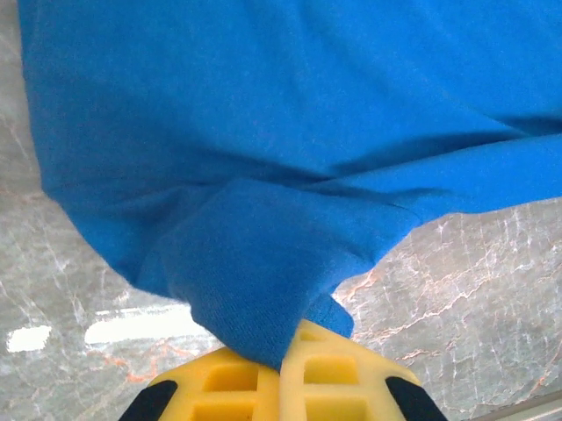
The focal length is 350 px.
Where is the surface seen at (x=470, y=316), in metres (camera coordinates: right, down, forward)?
(0.147, 0.080, 0.260)

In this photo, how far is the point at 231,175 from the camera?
0.563ft

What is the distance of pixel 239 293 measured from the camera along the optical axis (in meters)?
0.088

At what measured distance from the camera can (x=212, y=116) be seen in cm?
16.5

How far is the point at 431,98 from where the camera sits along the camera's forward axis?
0.209 metres

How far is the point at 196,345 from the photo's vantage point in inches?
7.09

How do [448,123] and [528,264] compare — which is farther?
[528,264]

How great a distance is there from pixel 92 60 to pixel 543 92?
0.294 m

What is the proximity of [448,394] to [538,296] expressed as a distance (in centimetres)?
11.8

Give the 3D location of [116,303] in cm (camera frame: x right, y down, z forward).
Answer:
(-7.6, 4.4, 16.2)

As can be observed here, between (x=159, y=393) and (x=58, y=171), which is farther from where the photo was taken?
(x=58, y=171)

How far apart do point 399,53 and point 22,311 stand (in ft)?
0.760

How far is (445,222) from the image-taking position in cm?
23.8

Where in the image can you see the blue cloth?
(264, 290)

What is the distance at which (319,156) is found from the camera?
0.618ft

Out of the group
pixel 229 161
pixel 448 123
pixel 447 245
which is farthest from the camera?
pixel 447 245

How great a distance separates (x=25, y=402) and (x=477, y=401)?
12.18 inches

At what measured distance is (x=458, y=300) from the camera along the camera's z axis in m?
0.253
